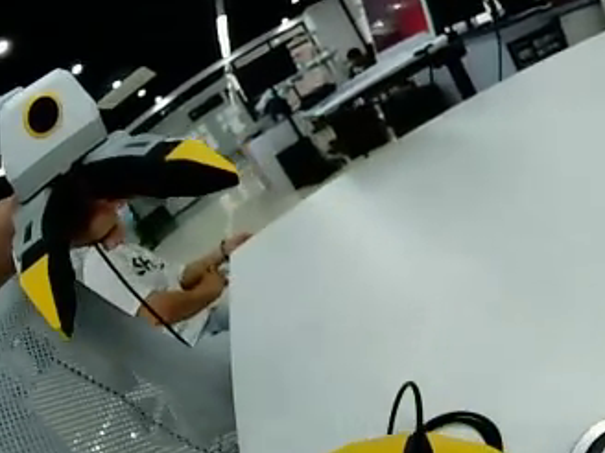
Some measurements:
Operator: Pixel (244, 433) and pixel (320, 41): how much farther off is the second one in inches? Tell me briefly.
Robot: 176.2 in farther.
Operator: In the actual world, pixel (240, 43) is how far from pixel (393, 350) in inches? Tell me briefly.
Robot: Roughly 212.0 in.
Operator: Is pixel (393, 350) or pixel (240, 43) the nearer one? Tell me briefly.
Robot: Pixel (393, 350) is nearer the lens.
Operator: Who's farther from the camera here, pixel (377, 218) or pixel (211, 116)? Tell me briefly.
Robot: That would be pixel (211, 116).
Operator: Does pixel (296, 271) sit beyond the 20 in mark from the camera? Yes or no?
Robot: No
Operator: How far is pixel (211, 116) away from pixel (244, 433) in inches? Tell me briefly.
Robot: It comes to 194.3 in.
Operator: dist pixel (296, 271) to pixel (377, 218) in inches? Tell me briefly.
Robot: About 3.6 in.
